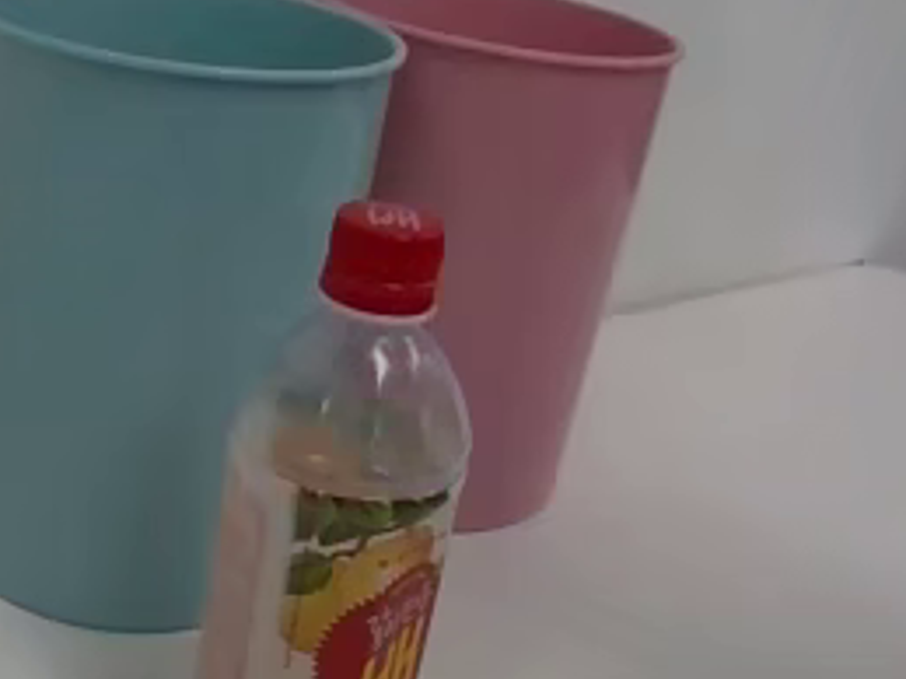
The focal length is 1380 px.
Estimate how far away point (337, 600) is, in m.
0.38
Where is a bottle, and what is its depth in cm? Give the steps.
Pixel: (327, 572)
Edges: (219, 522), (441, 573)
Apparent size = sqrt((441 - 219)**2 + (573 - 522)**2) = 228 px
Real size ~ 6.6 cm
Distance = focal length * real size / apparent size = 1380 * 6.6 / 228 = 39.9 cm
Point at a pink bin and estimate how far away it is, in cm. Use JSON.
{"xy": [522, 236], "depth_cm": 56.7}
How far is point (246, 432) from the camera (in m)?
0.39
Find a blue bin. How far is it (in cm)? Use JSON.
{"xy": [152, 292], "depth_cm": 46.6}
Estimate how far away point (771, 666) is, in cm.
56.3
